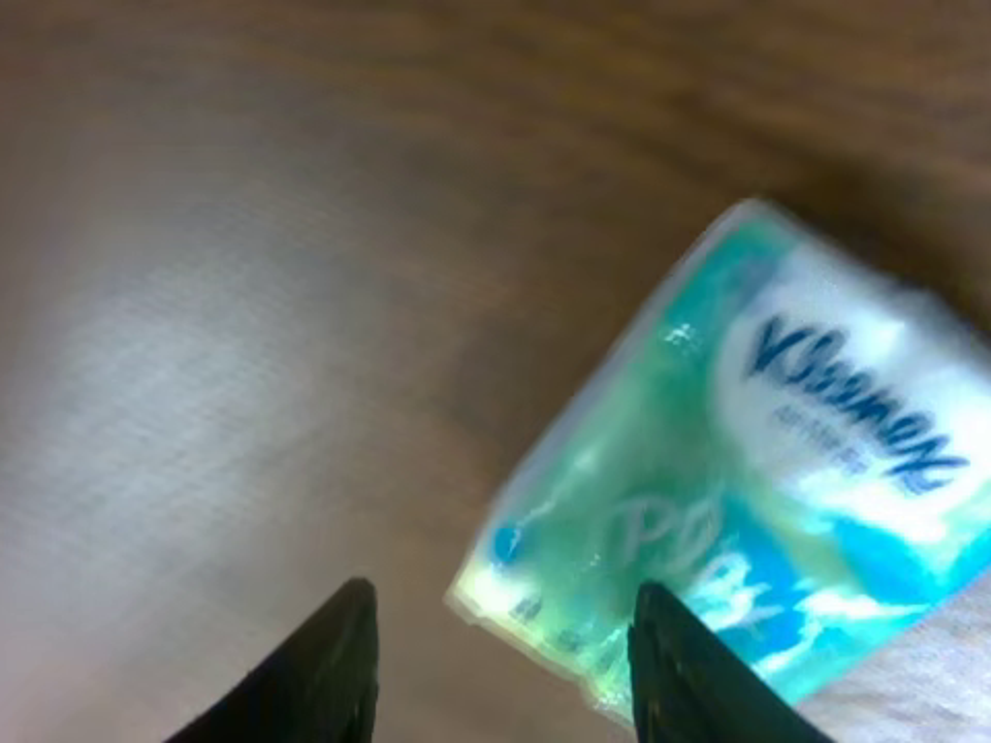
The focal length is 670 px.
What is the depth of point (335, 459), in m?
0.146
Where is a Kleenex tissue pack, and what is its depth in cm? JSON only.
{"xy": [787, 486], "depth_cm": 10.0}
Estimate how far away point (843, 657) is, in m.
0.105
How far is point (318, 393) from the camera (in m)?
0.142
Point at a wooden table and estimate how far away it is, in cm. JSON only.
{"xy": [157, 310], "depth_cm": 15.0}
